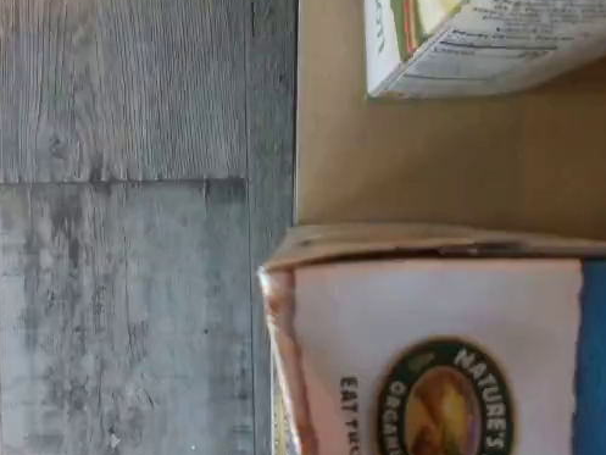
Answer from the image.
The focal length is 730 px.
Prompt: Could you estimate how far point (221, 23) is from the camera? A rough figure will do. Write numbers in words.
Response: Thirty-nine centimetres

Prompt: Point (500, 110) is how far from the camera? A rough figure will do. Write numbers in words.
Response: Thirty-one centimetres

Prompt: Point (211, 40) — depth? A rough figure will do. Write numbers in words.
Response: Thirty-nine centimetres

Prompt: Compute the depth of point (211, 61) in camera coordinates. A rough figure will do. Write numbers in words.
Response: Thirty-nine centimetres

Prompt: Find out if point (279, 179) is farther than 20 centimetres from the camera
(Y/N)
Response: Y

Prompt: How much distance separates the camera from point (95, 372)? A rough figure will do. Write numbers in words.
Response: Thirty-nine centimetres

